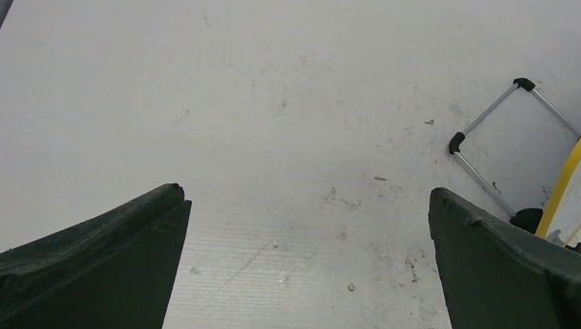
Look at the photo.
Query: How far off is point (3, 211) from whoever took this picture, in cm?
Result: 36.6cm
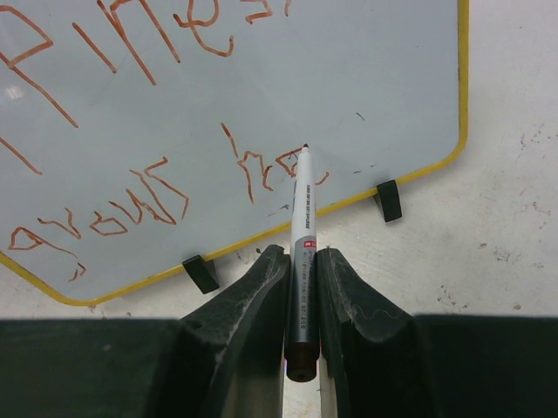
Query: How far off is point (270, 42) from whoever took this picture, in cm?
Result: 17.8cm
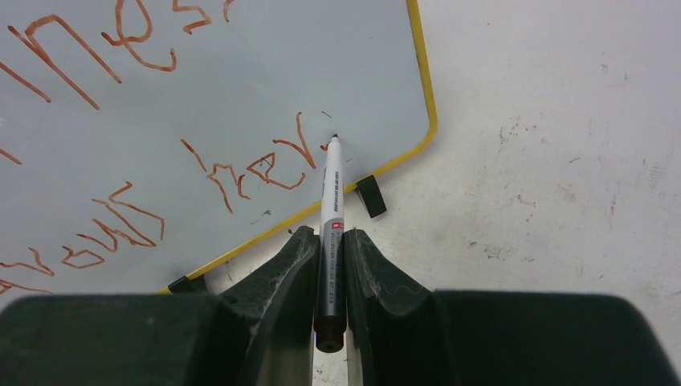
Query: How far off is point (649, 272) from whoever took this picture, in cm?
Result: 22.3cm
